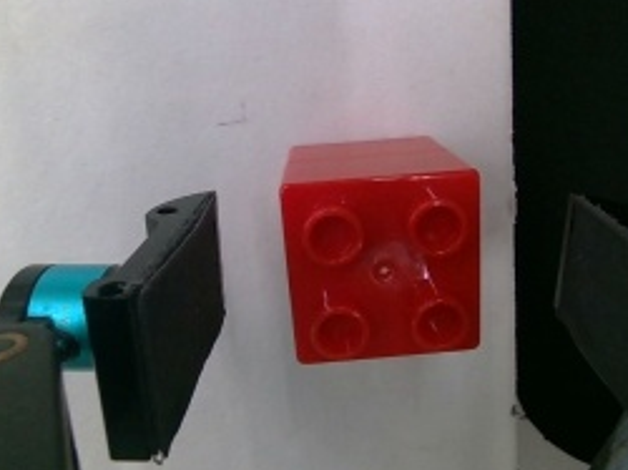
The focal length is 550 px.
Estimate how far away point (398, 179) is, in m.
0.083
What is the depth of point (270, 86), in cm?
11.9
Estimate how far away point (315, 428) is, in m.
0.140
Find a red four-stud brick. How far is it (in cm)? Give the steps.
Pixel: (383, 250)
Edges: (286, 256), (479, 242)
Apparent size = √((479 - 286)² + (256 - 242)²) = 194 px
Real size ≈ 3.0 cm
Depth = focal length × real size / apparent size = 550 × 3.0 / 194 = 8.5 cm
